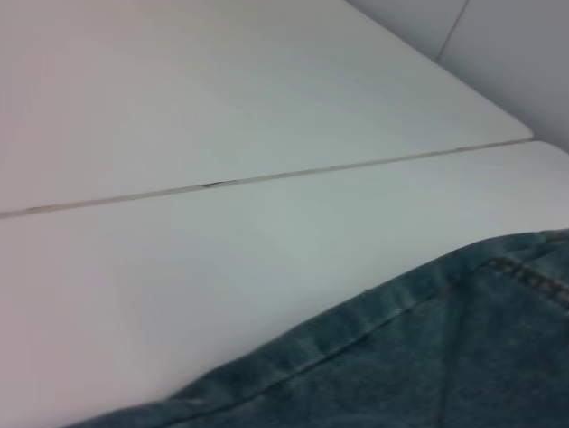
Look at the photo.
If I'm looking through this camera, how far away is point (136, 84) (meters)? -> I'd estimate 0.437 m.
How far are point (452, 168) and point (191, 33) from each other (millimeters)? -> Best guess: 288 mm.
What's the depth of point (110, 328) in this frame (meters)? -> It's roughly 0.254 m from the lens.
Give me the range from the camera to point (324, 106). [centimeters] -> Close to 52.6 cm.
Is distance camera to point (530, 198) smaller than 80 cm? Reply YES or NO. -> YES
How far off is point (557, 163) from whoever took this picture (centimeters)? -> I'd estimate 61.1 cm.
